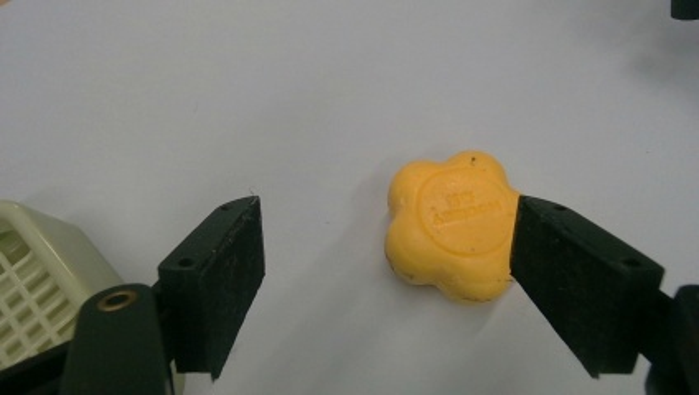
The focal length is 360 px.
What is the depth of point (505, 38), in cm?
22.7
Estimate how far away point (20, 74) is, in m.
0.234
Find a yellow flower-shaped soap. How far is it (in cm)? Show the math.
Position in the image: (452, 198)
Edges: (446, 294), (456, 155)
Size in pixels = √((456 − 446)² + (294 − 155)²) = 139 px
Actual size ≈ 5.8 cm
Distance from the camera = focal length × actual size / size in pixels = 360 × 5.8 / 139 = 15.0 cm
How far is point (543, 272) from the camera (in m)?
0.085
